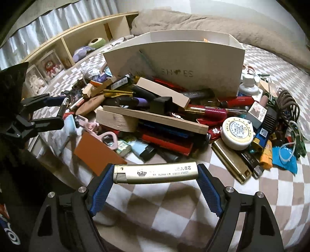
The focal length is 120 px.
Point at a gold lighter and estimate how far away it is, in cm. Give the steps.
Position in the image: (155, 172)
Edge pixels: (155, 163), (155, 183)
Size in the image = 183 - 163 = 20 px
True size ≈ 1.8 cm
Distance from the camera = focal length * true size / size in the image = 120 * 1.8 / 20 = 10.8 cm
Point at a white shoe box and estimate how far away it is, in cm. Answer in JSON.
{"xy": [174, 64], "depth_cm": 19.4}
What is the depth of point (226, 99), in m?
0.179
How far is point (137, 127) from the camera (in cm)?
17.7
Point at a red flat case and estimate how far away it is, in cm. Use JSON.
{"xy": [166, 142], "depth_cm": 15.5}
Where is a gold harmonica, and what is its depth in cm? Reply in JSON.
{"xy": [230, 161], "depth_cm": 13.1}
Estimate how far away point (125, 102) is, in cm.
17.4
